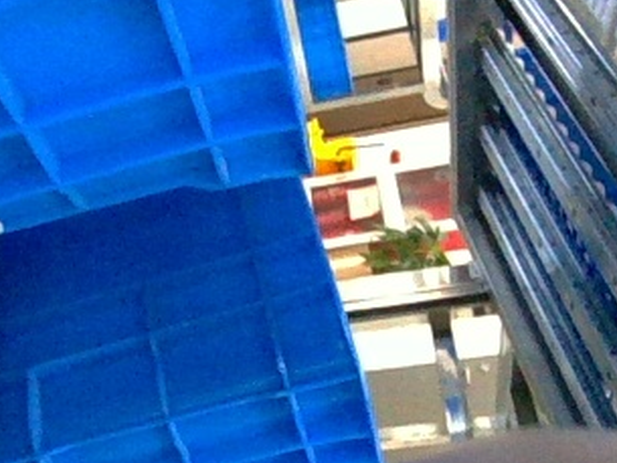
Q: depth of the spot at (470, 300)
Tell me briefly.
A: The depth is 55.9 in.
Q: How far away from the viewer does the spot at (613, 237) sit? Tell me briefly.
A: Its depth is about 37.3 in.
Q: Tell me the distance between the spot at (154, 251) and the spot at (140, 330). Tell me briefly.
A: Looks like 1.6 in.
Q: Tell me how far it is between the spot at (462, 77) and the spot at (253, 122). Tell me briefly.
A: Roughly 40.7 in in a straight line.
